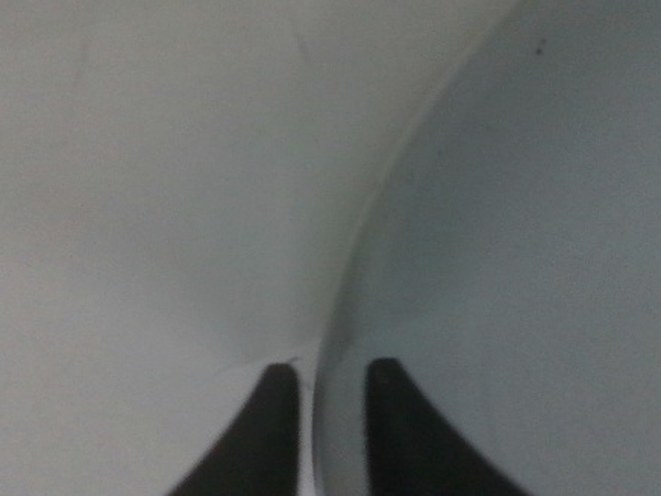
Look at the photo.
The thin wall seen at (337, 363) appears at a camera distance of 129 mm.
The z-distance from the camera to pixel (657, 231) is 140 mm.
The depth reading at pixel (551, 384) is 144 mm.
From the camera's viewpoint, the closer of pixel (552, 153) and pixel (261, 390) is pixel (261, 390).
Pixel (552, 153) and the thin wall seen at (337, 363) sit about 56 mm from each other.
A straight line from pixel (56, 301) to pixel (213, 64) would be 47 mm long.
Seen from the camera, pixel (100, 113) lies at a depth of 109 mm.
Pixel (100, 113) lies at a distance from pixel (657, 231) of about 108 mm.
